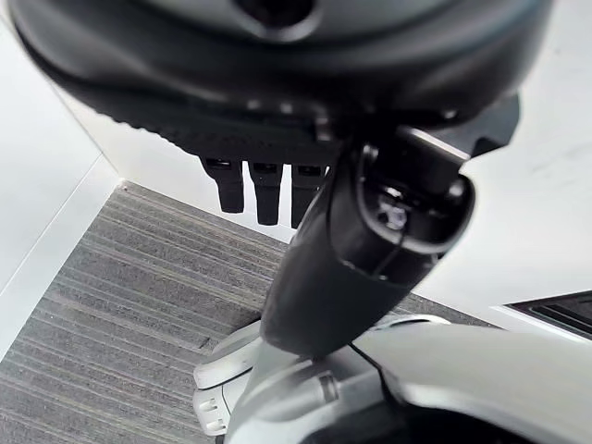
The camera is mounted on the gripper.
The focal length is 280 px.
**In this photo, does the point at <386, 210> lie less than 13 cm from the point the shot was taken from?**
yes

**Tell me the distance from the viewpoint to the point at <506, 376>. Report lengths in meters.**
The point at <506, 376> sits about 0.062 m away.

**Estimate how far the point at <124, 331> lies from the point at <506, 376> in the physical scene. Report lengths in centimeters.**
Straight line: 73.1 cm.

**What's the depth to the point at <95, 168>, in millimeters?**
About 607 mm from the camera.

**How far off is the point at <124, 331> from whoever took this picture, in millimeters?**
The depth is 612 mm.

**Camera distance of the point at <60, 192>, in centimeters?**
Roughly 54.2 cm.

